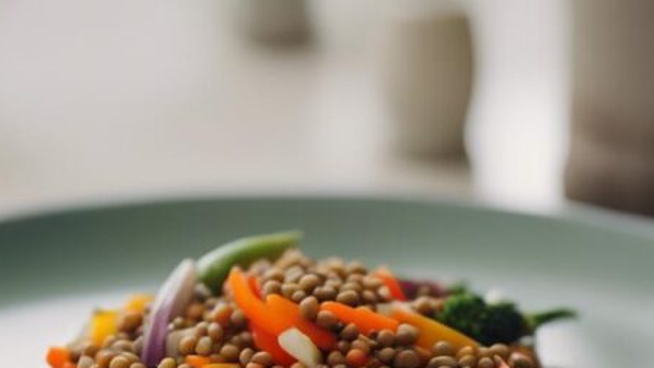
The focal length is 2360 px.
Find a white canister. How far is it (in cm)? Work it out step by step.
Position in the image: (429, 78)
Endpoints: (427, 7), (429, 155)
Apparent size = √((429 - 427)² + (155 - 7)²) = 148 px
Actual size ≈ 5.6 cm
Depth = focal length × actual size / apparent size = 2360 × 5.6 / 148 = 89.3 cm
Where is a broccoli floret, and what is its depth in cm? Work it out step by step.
Position in the image: (492, 318)
Endpoints: (437, 313), (573, 316)
Apparent size = √((573 - 437)² + (316 - 313)²) = 136 px
Actual size ≈ 3.7 cm
Depth = focal length × actual size / apparent size = 2360 × 3.7 / 136 = 64.2 cm
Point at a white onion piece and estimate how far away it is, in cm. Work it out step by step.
Position in the image: (167, 310)
Endpoints: (143, 362), (190, 258)
Apparent size = √((190 - 143)² + (362 - 258)²) = 114 px
Actual size ≈ 3.1 cm
Depth = focal length × actual size / apparent size = 2360 × 3.1 / 114 = 64.2 cm
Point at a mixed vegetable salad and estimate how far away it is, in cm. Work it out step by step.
Position in the image: (303, 354)
Endpoints: (51, 354), (572, 315)
Apparent size = √((572 - 51)² + (354 - 315)²) = 522 px
Actual size ≈ 13.4 cm
Depth = focal length × actual size / apparent size = 2360 × 13.4 / 522 = 60.6 cm
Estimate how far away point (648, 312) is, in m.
0.670
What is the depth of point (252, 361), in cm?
60.2
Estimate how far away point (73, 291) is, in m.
0.705
